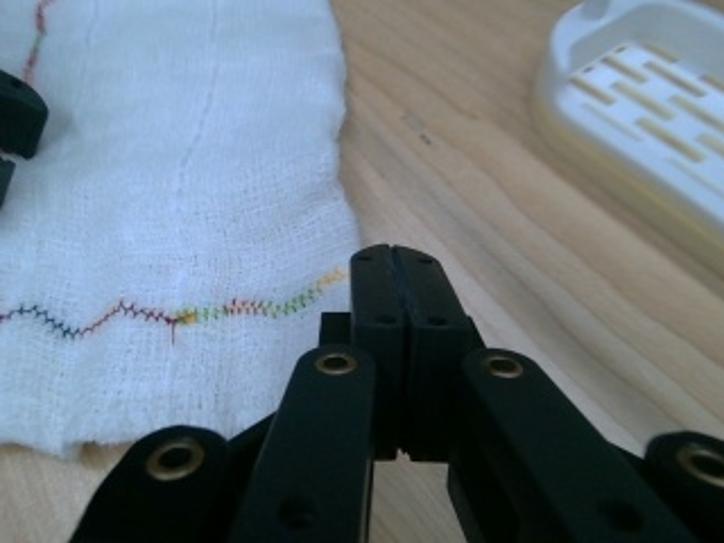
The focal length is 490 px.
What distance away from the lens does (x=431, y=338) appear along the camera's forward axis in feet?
0.246

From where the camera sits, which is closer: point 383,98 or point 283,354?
point 283,354

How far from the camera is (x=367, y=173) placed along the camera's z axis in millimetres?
160

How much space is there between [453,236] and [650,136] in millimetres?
69

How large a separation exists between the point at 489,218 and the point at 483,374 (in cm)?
9.1

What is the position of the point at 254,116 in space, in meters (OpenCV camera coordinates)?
(-0.034, -0.050, 0.156)

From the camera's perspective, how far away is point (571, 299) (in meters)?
0.138

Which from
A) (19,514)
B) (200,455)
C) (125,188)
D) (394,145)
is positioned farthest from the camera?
(394,145)

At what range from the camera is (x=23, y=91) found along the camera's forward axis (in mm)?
145

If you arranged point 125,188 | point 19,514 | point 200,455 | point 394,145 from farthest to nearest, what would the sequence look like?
point 394,145
point 125,188
point 19,514
point 200,455

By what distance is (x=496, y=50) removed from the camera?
0.194 metres

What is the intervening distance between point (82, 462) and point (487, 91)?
172mm

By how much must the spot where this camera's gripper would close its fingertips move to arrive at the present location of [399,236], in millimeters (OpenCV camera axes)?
(5, -17, 35)

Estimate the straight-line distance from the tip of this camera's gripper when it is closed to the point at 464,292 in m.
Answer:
0.034

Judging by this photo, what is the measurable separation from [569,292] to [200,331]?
0.100 m

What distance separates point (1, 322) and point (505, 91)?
0.576 ft

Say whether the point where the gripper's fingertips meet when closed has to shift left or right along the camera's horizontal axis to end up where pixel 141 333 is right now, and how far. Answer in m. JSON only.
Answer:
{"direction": "left", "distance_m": 0.059}

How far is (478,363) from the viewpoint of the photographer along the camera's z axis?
71 millimetres

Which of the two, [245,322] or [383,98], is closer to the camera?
[245,322]

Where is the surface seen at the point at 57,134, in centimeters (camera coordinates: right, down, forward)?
(-9.8, -4.4, 15.5)

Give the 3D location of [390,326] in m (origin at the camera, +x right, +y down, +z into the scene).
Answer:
(0.004, 0.009, 0.076)

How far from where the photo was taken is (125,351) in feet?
0.378

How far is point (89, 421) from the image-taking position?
0.108 meters

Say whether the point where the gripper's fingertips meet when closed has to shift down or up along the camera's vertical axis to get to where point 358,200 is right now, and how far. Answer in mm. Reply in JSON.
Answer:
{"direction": "up", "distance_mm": 29}

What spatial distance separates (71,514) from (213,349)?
47mm

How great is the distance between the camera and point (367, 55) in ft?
0.629

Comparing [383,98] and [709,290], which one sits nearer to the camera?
[709,290]
